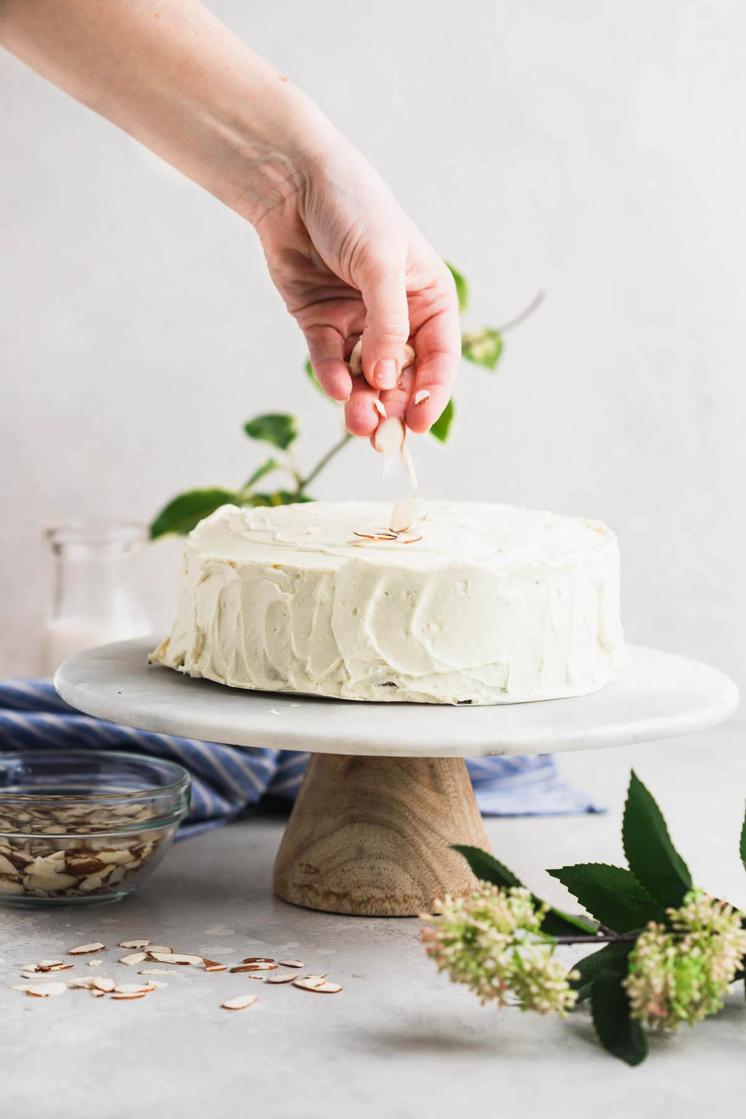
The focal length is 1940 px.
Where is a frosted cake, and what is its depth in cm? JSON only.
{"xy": [400, 602], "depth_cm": 80.6}
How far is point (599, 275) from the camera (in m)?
1.310
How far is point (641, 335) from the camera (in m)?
1.309
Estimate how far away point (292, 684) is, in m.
0.814
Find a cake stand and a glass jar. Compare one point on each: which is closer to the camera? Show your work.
Cake stand: at (390, 762), depth ≈ 85.2 cm
Glass jar: at (92, 587), depth ≈ 118.2 cm
Comparison: 85.2 < 118.2
Answer: cake stand
